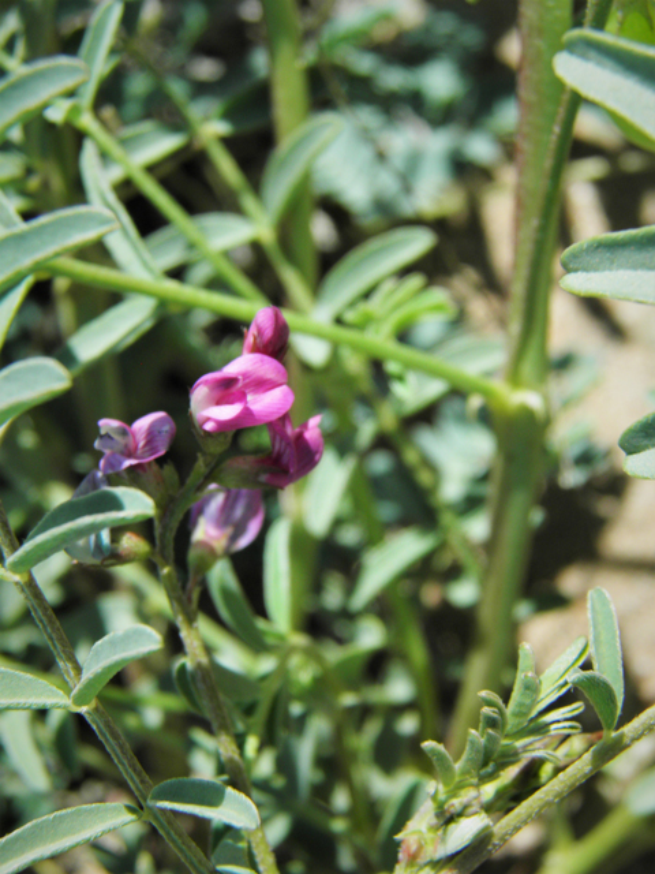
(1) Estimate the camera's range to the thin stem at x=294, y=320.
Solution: 5 inches
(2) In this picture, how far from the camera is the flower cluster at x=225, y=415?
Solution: 4 inches
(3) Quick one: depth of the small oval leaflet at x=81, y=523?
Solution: 3 inches
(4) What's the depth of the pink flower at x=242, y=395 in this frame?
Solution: 4 inches
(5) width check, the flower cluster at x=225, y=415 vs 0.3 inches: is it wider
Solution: Yes
